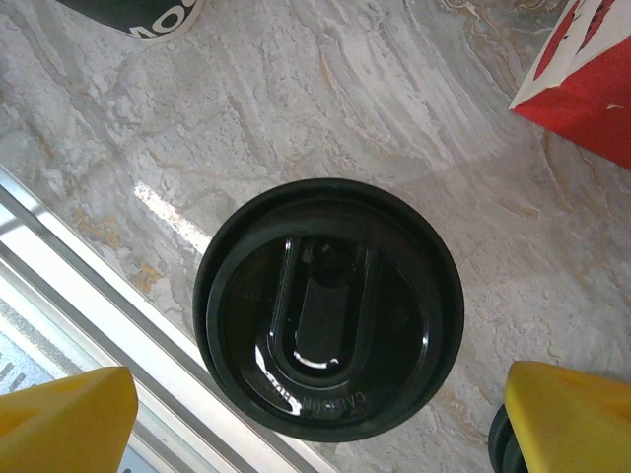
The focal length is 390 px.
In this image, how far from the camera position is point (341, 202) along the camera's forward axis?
0.115 metres

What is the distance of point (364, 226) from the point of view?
0.351 feet

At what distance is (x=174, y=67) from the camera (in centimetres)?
23.1

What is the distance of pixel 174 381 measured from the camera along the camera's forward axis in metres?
0.253

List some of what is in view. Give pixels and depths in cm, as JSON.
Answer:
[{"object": "black lid", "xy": [327, 308], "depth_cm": 11.2}, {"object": "dark lettered wall", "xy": [149, 22], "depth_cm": 19.6}]

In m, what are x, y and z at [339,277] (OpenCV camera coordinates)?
(0.007, 0.012, 0.111)

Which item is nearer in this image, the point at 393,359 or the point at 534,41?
the point at 393,359

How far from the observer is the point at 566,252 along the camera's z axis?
8.70 inches

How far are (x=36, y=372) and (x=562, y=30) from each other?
1.239 feet

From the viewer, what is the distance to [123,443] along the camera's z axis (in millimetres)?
90

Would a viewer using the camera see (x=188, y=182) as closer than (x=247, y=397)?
No

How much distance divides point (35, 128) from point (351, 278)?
0.807 ft

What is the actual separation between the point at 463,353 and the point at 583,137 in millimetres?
138

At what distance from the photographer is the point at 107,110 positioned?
0.238 meters

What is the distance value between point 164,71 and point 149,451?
0.249 m

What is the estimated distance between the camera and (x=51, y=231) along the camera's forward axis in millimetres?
250

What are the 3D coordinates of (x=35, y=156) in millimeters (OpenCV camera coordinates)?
(-181, -52, 246)

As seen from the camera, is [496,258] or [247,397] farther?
[496,258]
